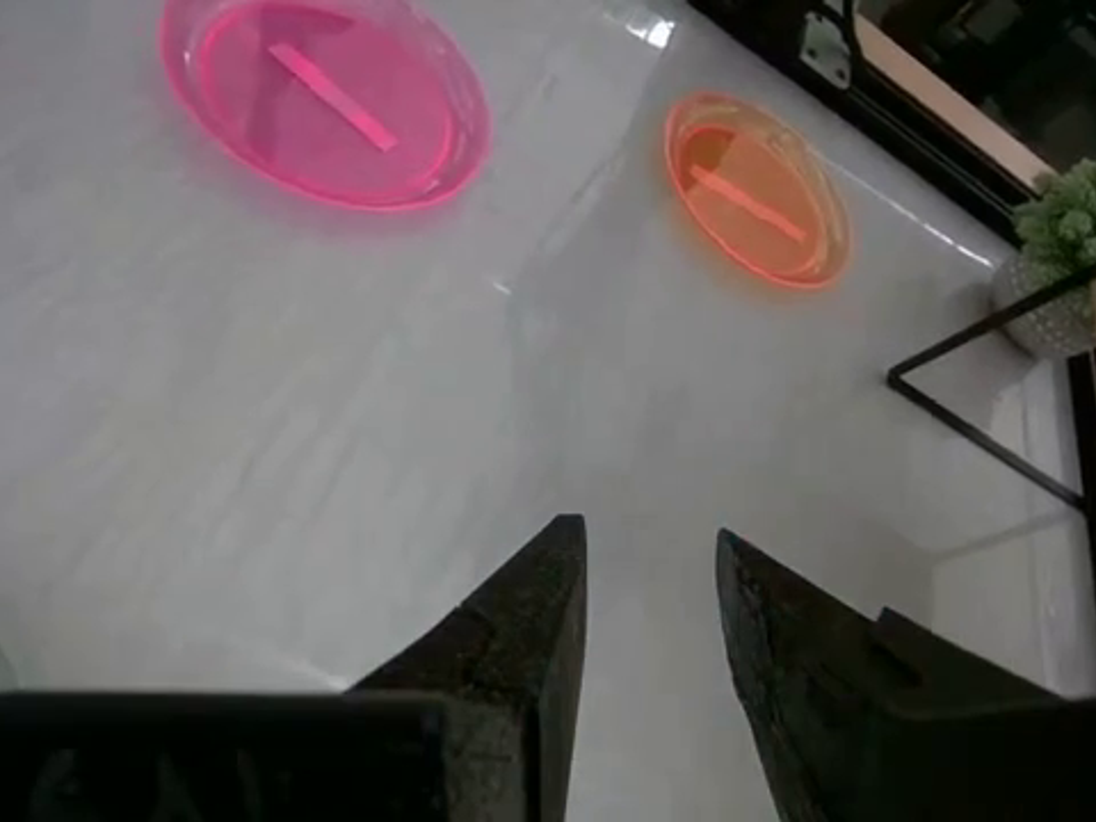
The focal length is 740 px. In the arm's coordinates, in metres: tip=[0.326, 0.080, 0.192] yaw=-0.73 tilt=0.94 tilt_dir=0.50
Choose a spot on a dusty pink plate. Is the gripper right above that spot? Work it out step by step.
Dusty pink plate: pixel (329, 83)
Going straight down, the gripper lands at: (374, 702)
Gap right in the picture ≈ -0.062 m
Gap up in the picture ≈ 0.282 m
Picture right, in the arm's axes = (cos(yaw), sin(yaw)) = (cos(-0.73), sin(-0.73)) = (0.745, -0.667)
Picture up, in the arm's axes = (-sin(yaw), cos(yaw)) = (0.667, 0.745)
Move = gap right × picture right + gap up × picture up = -0.062 × (0.745, -0.667) + 0.282 × (0.667, 0.745) = (0.142, 0.251) m
Target = tip + move = (0.326, 0.080) + (0.142, 0.251) = (0.468, 0.331) m
Distance to move = √(0.142² + 0.251²) = 0.288 m
Lined up (within 0.02 m)? 0.288 ≥ 0.02, so no
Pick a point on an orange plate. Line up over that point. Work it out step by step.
Orange plate: pixel (756, 192)
Going straight down, the gripper lands at: (374, 702)
Gap right in the picture ≈ 0.210 m
Gap up in the picture ≈ 0.330 m
Picture right, in the arm's axes = (cos(yaw), sin(yaw)) = (cos(-0.73), sin(-0.73)) = (0.745, -0.667)
Picture up, in the arm's axes = (-sin(yaw), cos(yaw)) = (0.667, 0.745)
Move = gap right × picture right + gap up × picture up = 0.210 × (0.745, -0.667) + 0.330 × (0.667, 0.745) = (0.377, 0.106) m
Target = tip + move = (0.326, 0.080) + (0.377, 0.106) = (0.703, 0.186) m
Distance to move = √(0.377² + 0.106²) = 0.392 m
Lined up to begin with (within 0.02 m)? 0.392 ≥ 0.02, so no
